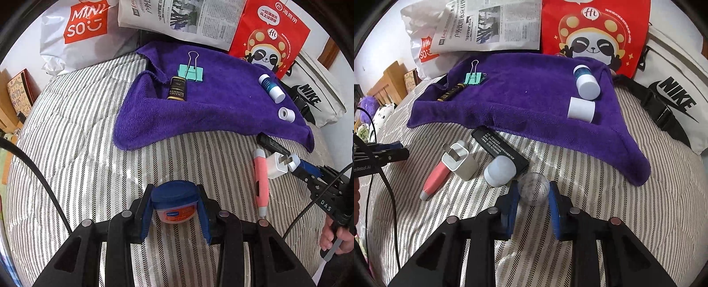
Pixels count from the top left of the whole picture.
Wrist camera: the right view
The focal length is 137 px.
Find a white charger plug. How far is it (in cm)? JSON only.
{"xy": [460, 161], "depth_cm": 11.3}
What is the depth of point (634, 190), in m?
0.117
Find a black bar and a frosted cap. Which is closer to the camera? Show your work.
Black bar: at (500, 147), depth ≈ 13.9 cm
Frosted cap: at (499, 172), depth ≈ 11.0 cm
Depths: 11.0 < 13.9
Answer: frosted cap
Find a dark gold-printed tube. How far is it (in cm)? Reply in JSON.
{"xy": [451, 91], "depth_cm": 21.0}
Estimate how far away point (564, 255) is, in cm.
8.9
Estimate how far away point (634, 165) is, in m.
0.115
